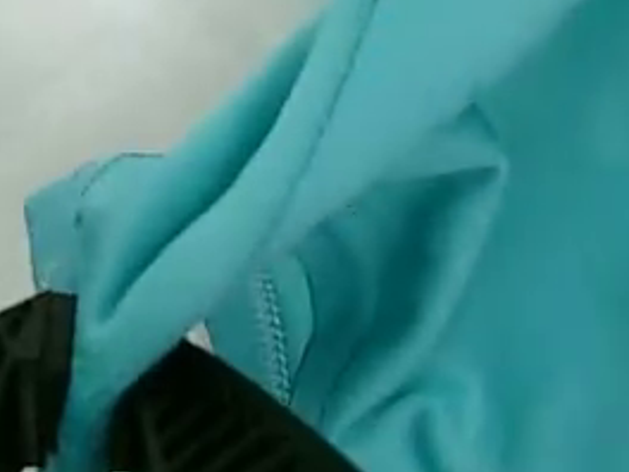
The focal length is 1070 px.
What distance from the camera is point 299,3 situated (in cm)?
23.5

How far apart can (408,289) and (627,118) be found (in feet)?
0.161

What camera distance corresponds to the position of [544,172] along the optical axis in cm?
20.3

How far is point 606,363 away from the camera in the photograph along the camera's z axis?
20.5 cm

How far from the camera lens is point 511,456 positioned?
21.3 cm

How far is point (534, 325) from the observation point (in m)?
0.209

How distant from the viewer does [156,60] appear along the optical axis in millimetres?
249

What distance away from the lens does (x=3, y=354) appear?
11.7cm

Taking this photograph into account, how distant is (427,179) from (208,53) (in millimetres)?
66

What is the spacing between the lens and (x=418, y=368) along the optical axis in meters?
0.213

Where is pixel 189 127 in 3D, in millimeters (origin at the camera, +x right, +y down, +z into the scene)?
(-29, -25, 248)

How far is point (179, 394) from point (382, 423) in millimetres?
107

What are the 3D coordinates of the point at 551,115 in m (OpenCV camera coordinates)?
(0.042, -0.022, 0.201)

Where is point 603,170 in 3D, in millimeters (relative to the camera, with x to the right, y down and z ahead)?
(50, -12, 201)

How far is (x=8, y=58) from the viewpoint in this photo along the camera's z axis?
0.867ft
